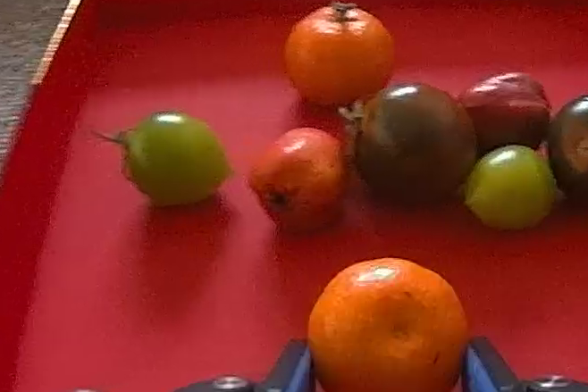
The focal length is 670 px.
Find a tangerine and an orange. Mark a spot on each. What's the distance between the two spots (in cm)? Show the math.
Tangerine: at (336, 48), depth: about 23.2 cm
Orange: at (385, 327), depth: about 14.1 cm
Offset in the image plane: about 8.2 cm
Depth offset = 23.2 - 14.1 = 9.1 cm
Straight-line distance = sqrt(offset in the image plane^2 + depth offset^2) = sqrt(8.2^2 + 9.1^2) = 12.2 cm
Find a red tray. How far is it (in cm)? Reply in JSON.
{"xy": [93, 286], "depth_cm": 19.3}
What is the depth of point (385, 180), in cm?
20.2
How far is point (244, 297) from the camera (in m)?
0.193
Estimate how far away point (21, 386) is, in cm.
16.8
